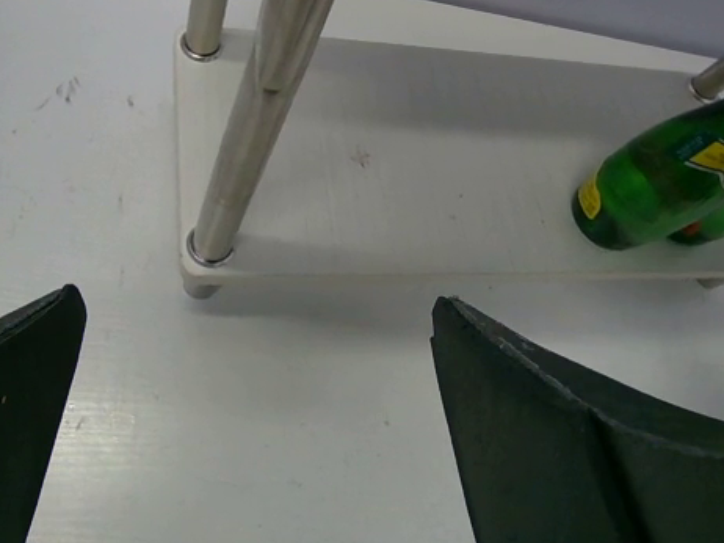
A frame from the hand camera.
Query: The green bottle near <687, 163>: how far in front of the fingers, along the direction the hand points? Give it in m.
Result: 0.189 meters
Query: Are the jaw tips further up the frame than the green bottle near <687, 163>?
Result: No
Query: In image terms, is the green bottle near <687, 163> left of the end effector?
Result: No
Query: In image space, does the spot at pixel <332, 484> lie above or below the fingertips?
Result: Below
